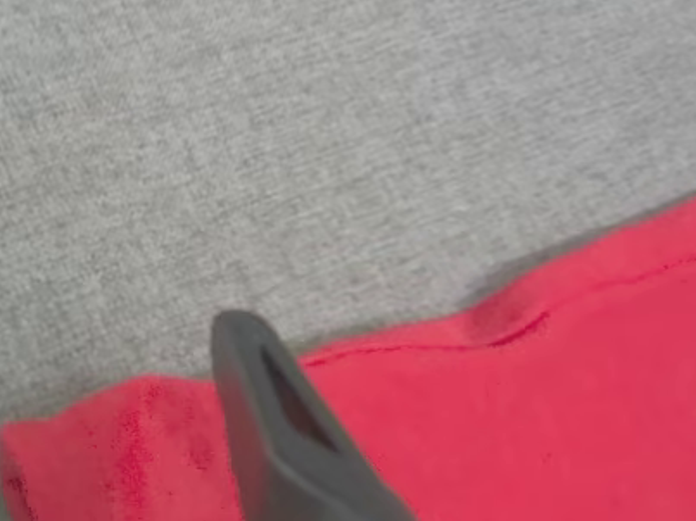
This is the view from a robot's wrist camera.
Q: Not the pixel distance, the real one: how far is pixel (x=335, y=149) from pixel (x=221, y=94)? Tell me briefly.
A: That's roughly 1in.
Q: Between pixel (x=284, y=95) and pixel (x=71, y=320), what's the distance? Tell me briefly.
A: Close to 2in.
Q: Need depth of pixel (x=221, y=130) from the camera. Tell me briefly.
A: That's 6in.
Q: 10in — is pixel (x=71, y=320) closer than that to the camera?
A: Yes.
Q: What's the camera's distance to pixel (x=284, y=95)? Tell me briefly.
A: I'd say 6in.
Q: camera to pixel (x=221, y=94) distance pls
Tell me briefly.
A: Roughly 6in.
